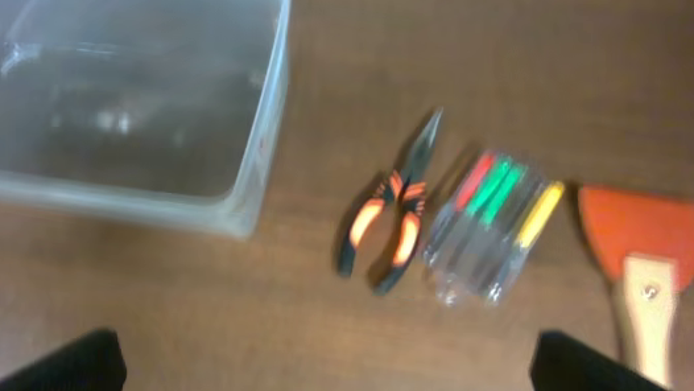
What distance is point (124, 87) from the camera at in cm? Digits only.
38.9
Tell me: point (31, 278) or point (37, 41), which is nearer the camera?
point (31, 278)
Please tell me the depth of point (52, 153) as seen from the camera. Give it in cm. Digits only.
36.6
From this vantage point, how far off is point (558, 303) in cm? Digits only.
33.4
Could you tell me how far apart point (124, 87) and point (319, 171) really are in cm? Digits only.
20.3
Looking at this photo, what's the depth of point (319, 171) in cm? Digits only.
36.7
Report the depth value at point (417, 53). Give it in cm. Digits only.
41.0
